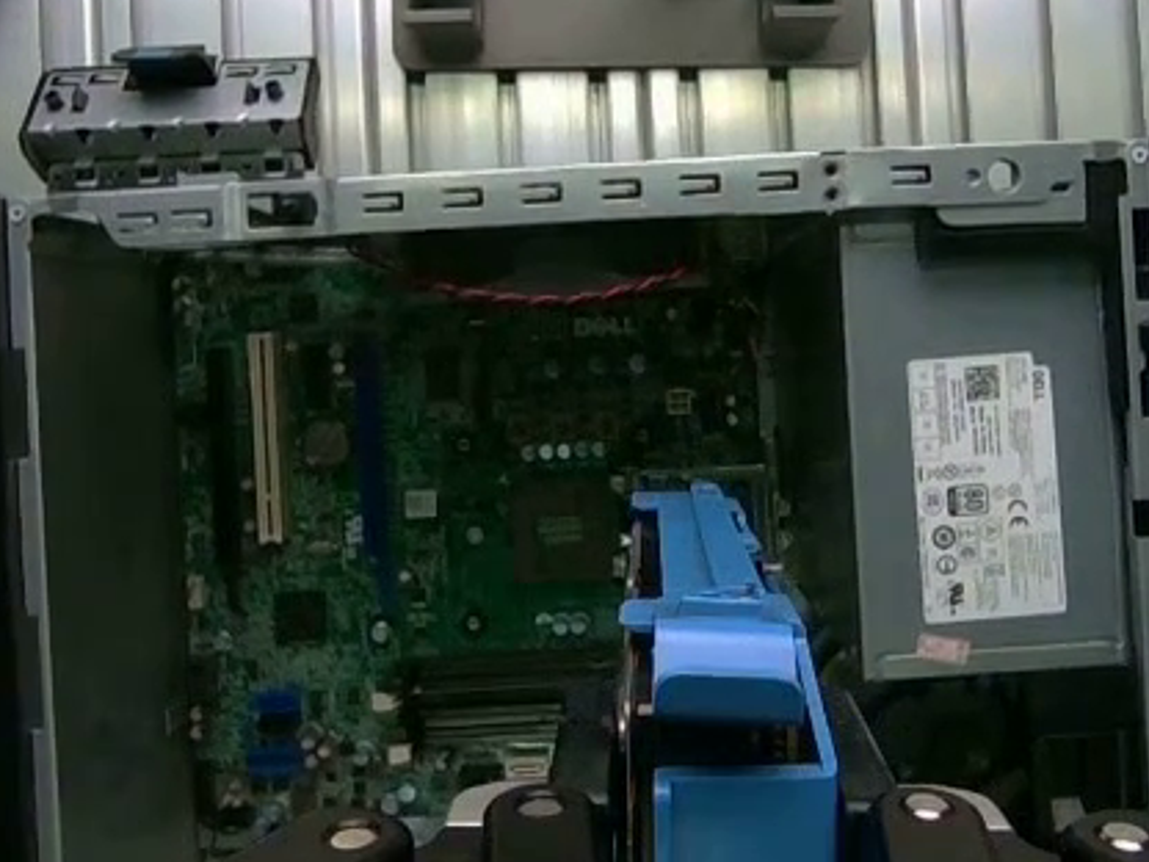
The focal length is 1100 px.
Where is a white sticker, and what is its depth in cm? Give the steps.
Position in the image: (981, 407)
Opposite edges: (978, 358), (995, 618)
Apparent size = √((995 − 978)² + (618 − 358)²) = 261 px
Real size ≈ 7.6 cm
Distance from the camera = focal length × real size / apparent size = 1100 × 7.6 / 261 = 32.0 cm
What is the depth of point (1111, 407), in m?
0.32
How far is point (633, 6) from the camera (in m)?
0.47
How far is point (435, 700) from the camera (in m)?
0.45
